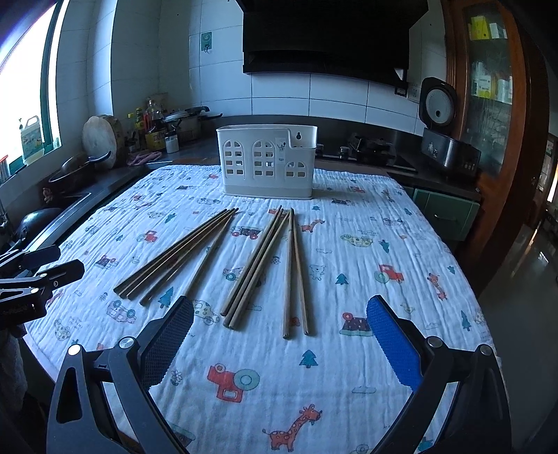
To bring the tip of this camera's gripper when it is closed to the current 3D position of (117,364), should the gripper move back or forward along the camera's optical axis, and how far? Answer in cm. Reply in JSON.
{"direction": "back", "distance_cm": 8.1}

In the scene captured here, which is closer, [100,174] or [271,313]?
[271,313]

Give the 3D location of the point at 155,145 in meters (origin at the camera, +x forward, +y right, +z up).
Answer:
(0.887, -0.619, 0.465)

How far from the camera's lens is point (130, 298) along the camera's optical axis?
0.718 ft

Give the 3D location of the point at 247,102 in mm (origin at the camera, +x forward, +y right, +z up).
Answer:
(1072, -180, 795)

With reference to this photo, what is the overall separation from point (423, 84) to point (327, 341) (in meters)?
1.233

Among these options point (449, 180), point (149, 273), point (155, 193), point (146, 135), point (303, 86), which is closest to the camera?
point (149, 273)

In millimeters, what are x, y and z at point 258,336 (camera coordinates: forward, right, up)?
(195, -19, -96)

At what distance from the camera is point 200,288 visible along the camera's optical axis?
0.792 feet

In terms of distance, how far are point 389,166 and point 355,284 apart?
0.714 m

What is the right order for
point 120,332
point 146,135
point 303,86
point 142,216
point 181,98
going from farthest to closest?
1. point 181,98
2. point 303,86
3. point 146,135
4. point 142,216
5. point 120,332

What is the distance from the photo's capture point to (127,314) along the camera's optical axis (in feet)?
0.657

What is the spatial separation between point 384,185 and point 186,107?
1.269 meters

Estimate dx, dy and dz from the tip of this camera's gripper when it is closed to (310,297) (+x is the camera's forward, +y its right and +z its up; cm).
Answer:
(10.5, 3.5, -3.0)

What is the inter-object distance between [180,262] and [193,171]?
1.392ft

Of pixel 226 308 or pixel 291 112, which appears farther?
pixel 291 112

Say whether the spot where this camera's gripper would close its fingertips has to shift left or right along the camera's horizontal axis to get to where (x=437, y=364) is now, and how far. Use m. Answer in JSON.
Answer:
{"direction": "right", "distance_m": 0.055}

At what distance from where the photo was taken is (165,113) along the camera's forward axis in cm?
107.2

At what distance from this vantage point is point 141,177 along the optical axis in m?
0.793

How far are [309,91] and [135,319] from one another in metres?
1.260

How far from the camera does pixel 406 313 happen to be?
0.677 ft

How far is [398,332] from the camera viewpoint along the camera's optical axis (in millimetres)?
74

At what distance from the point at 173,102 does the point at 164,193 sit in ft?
3.522

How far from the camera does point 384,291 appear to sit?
237 mm

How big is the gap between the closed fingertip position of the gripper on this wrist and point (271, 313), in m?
0.098

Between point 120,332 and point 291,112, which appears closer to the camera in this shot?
point 120,332

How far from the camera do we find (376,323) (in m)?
0.098
